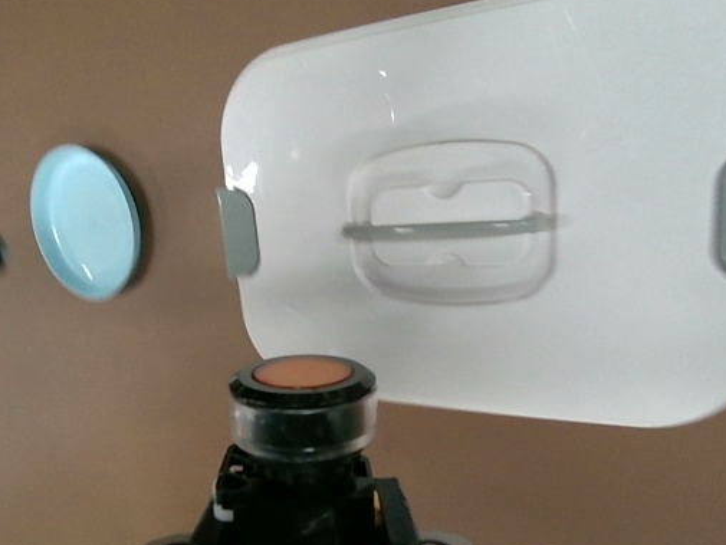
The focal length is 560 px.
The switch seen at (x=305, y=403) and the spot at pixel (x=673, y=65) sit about 25.4 cm from each other.
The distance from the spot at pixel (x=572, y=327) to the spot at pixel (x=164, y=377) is 53.9 cm.
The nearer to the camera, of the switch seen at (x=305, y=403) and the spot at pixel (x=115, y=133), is the switch seen at (x=305, y=403).
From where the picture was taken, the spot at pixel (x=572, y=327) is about 31.9 cm away.
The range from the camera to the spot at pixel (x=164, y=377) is 69.5 cm.
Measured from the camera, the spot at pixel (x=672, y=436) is 45.1 cm away.
